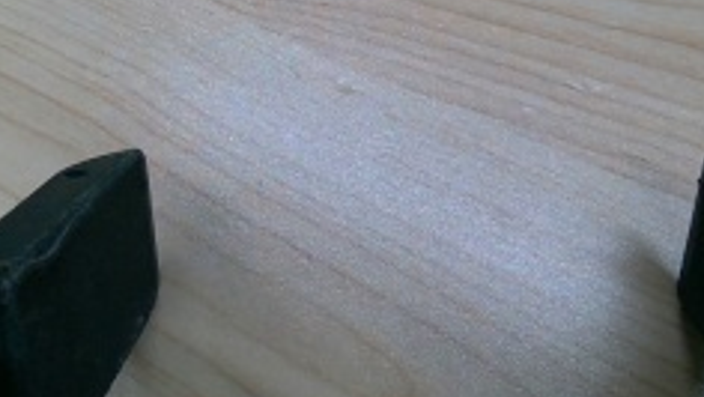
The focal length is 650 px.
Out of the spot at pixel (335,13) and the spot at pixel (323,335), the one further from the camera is the spot at pixel (335,13).
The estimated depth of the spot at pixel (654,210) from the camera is 10.6 cm.
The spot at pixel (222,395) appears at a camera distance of 9.5 cm.
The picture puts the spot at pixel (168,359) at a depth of 9.7 cm.
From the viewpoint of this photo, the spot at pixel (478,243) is 10.4 cm away.
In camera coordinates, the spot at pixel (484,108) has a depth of 11.4 cm.
